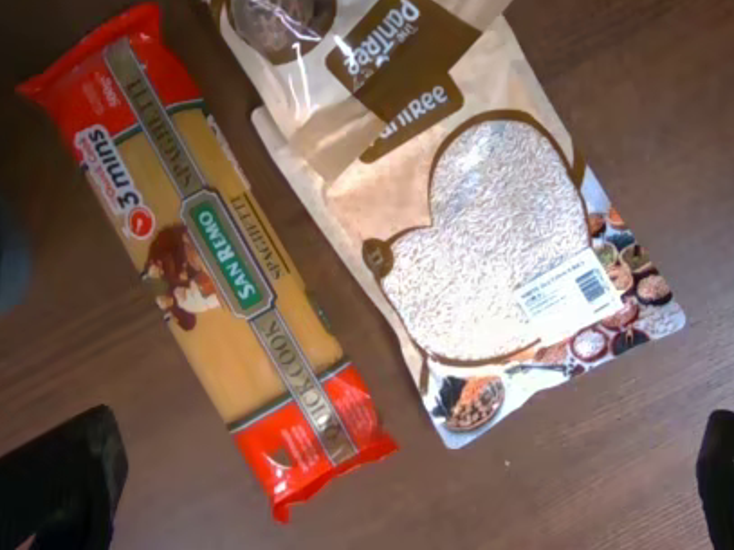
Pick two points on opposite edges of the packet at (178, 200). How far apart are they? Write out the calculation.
Real size ≈ 29.7 cm
Endpoints: (83, 41), (341, 471)
Size in pixels = √((341 − 83)² + (471 − 41)²) = 501 px
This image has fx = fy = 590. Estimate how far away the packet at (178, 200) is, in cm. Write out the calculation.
Distance from the camera = focal length × real size / size in pixels = 590 × 29.7 / 501 = 35.0 cm
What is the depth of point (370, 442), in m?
0.343
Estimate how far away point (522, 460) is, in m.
0.354
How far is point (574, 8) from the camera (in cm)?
34.0
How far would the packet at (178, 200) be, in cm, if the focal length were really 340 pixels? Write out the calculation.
Distance from the camera = focal length × real size / size in pixels = 340 × 29.7 / 501 = 20.2 cm
